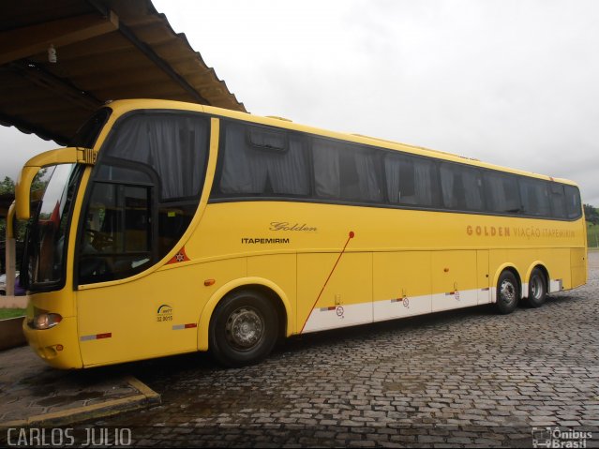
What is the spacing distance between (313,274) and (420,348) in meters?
2.10

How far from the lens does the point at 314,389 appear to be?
4871mm

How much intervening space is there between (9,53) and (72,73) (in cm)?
143

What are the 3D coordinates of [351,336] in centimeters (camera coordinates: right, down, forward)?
(95, 202, 785)

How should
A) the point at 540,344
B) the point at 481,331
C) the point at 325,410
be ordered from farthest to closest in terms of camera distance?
the point at 481,331, the point at 540,344, the point at 325,410

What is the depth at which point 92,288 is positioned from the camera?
468 centimetres

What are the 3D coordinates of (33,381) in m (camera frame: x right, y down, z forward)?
(-3.22, 1.90, 5.26)

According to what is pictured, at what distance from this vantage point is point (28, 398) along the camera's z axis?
4.62 meters

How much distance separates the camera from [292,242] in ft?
20.6

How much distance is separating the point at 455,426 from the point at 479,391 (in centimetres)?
106

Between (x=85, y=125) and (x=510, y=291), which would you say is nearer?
(x=85, y=125)

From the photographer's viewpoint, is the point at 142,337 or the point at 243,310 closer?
the point at 142,337

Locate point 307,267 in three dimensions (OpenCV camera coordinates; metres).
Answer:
(0.13, 0.64, 6.44)

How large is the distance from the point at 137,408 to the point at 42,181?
2.94 meters

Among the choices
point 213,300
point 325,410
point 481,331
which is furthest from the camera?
point 481,331

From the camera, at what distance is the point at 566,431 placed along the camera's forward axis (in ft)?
12.2

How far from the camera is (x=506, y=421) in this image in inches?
155

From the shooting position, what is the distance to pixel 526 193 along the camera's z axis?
11196mm

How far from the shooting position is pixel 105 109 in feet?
17.1

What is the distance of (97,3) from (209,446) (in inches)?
186

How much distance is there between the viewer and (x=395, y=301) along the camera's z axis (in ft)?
25.1

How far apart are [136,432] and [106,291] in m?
1.60

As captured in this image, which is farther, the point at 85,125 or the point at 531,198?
the point at 531,198
